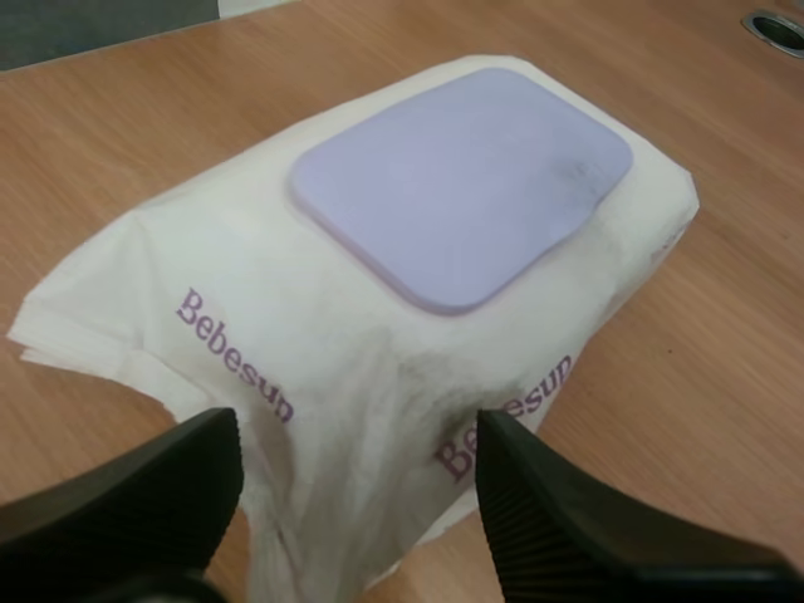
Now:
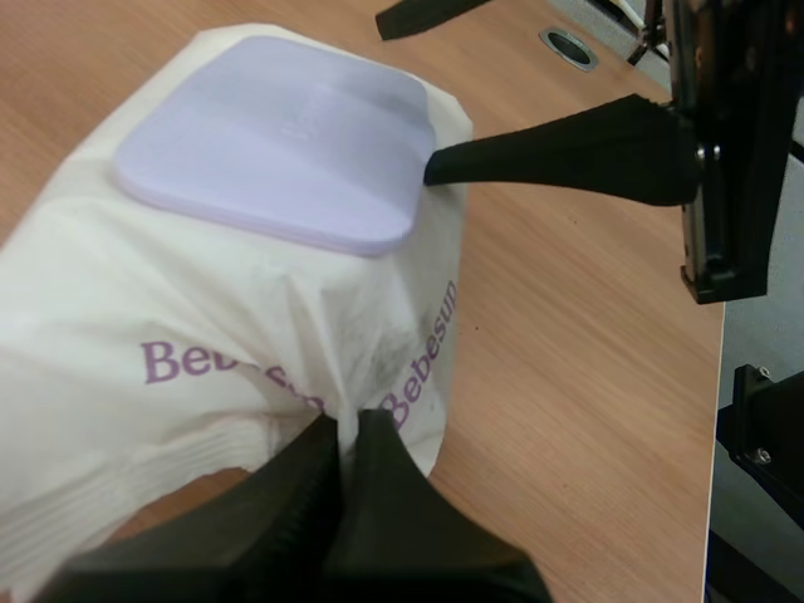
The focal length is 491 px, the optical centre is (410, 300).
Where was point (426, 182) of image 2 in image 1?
moved
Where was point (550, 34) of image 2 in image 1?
[756, 19]
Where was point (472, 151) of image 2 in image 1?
moved
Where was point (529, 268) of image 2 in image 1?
[727, 287]
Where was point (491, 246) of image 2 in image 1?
[684, 263]
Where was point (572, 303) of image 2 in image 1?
[778, 328]
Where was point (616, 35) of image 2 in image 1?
out of view
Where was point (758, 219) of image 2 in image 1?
out of view
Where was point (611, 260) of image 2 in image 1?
out of view
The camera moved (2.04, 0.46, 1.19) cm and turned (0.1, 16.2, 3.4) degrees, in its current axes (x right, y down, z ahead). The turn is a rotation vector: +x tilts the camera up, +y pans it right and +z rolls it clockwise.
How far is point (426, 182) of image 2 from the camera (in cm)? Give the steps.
In image 1: it moved, so can't triangulate
Depth ~ 16.8 cm
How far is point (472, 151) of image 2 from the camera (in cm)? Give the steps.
In image 1: it moved, so can't triangulate
Depth ~ 14.3 cm
